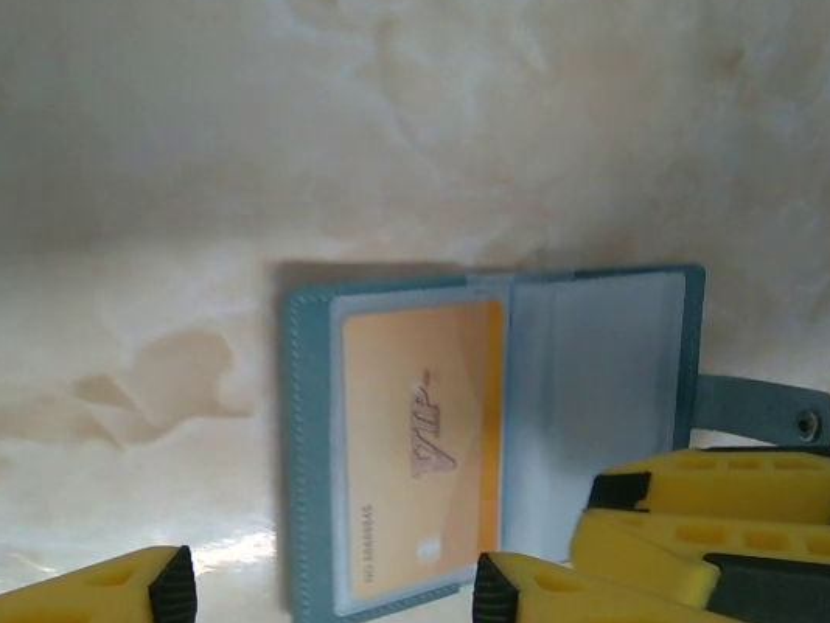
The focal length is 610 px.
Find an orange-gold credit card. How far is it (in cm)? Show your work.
Position in the image: (421, 367)
Endpoints: (422, 307), (429, 578)
Apparent span = sqrt((429 - 422)^2 + (578 - 307)^2) = 271 px
True span: about 8.5 cm
Depth = focal length * true span / apparent span = 610 * 8.5 / 271 = 19.1 cm
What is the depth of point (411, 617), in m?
0.203
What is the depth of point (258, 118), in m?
0.155
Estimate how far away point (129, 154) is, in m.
0.146
